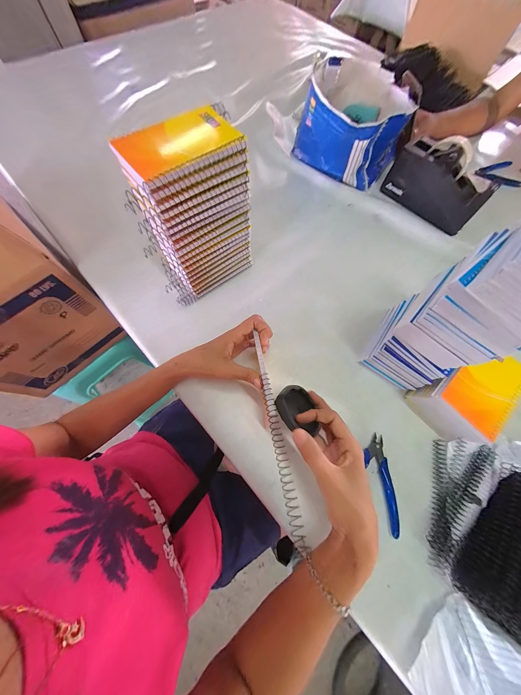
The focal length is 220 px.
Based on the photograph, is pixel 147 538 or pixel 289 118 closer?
pixel 147 538

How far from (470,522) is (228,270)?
0.516 metres

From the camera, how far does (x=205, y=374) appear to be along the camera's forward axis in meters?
0.306

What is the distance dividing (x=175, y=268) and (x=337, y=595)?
428mm

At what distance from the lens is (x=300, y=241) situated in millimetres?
477

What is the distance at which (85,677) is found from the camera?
0.454 ft

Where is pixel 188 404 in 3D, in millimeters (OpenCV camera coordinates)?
(-112, 88, 345)

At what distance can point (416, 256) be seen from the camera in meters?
0.465

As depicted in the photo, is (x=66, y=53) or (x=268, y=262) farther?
(x=66, y=53)

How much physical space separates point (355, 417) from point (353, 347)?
0.392 ft

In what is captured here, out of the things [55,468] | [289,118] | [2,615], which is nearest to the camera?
[2,615]

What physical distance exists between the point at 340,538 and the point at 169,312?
38.5cm

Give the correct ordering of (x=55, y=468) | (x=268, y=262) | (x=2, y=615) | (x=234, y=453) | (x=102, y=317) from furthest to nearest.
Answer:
(x=102, y=317) → (x=268, y=262) → (x=234, y=453) → (x=55, y=468) → (x=2, y=615)

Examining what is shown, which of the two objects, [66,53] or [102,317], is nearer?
[102,317]

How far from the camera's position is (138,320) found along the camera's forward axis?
1.269ft

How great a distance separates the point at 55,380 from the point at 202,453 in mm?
408

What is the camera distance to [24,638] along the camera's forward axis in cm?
13.0

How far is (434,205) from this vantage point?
47.8cm

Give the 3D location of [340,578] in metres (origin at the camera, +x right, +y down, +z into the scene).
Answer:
(0.079, 0.228, 0.221)

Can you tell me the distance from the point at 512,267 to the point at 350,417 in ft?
0.835

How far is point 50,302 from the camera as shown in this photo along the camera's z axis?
0.413 metres

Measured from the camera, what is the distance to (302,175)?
0.536 metres

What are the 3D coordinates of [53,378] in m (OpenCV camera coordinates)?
(-0.500, 0.075, 0.541)
